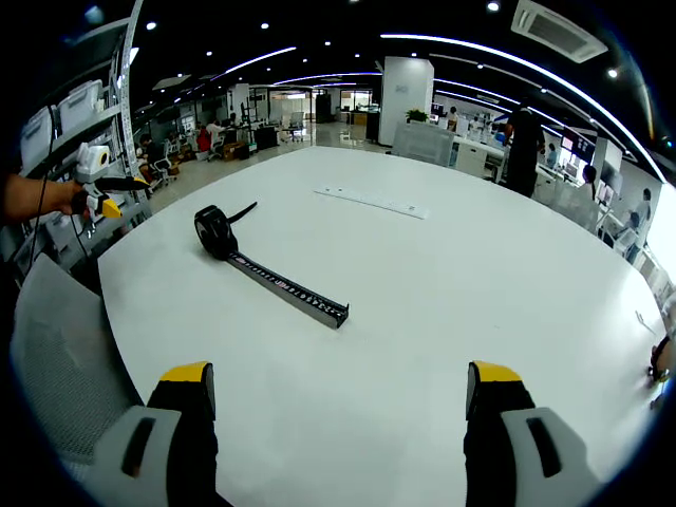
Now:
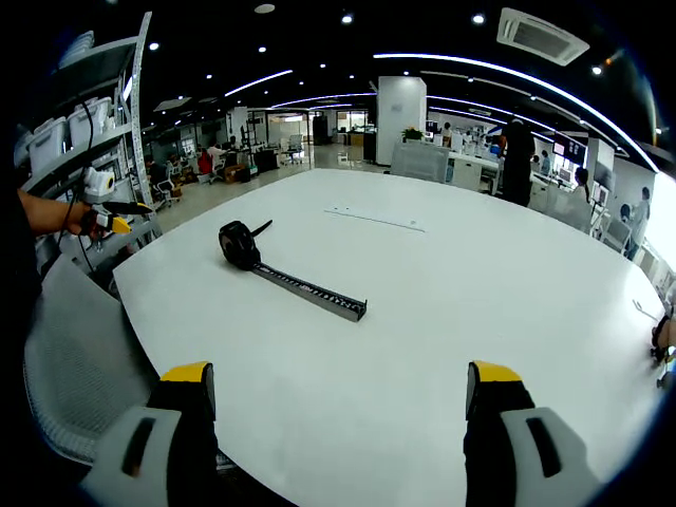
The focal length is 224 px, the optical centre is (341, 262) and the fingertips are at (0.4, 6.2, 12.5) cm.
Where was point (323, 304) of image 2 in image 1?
[300, 305]
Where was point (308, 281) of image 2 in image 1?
[285, 276]
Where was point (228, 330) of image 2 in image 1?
[196, 330]
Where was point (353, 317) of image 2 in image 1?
[332, 323]
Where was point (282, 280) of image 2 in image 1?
[257, 273]
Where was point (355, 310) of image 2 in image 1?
[334, 315]
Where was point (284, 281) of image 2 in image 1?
[260, 275]
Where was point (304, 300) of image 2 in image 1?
[279, 298]
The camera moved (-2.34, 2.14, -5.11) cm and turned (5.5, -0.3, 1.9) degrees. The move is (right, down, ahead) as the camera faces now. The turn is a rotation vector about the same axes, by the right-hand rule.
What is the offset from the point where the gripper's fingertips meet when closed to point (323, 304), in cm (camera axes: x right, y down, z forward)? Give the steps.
Match in image 1: (300, 305)
Lens distortion: small
With the camera's turn undone = (300, 305) rotated by (-5.5, 0.3, -1.9) degrees = (302, 329)
Parallax in y = 329 - 304 = 25 px
Pixels from centre = 329 - 262 = 67 px
Depth = (focal length * move down - pixels from centre * move ahead) / parallax = (224 * 2.14 - 67 * (-5.11)) / 25 = (479.36 - (-342.37)) / 25 = 821.73 / 25 = 32.9 cm
Right of the camera ~ -2.6 cm
Down from the camera ~ 6.3 cm
Offset = (right, down, depth) - fingertips = (-2.6, 6.3, 32.9) - (0.4, 6.2, 12.5) = (-3.0, 0.1, 20.4) cm
Is that point where the fingertips would close? no
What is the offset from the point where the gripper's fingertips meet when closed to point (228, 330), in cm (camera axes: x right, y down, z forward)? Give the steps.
Match in image 1: (196, 330)
Lens distortion: too large to triangulate
Depth ~ 28.6 cm
Right of the camera ~ -16.4 cm
Down from the camera ~ 9.9 cm
Offset = (right, down, depth) - fingertips = (-16.4, 9.9, 28.6) - (0.4, 6.2, 12.5) = (-16.8, 3.7, 16.1) cm
Is that point where the fingertips would close? no
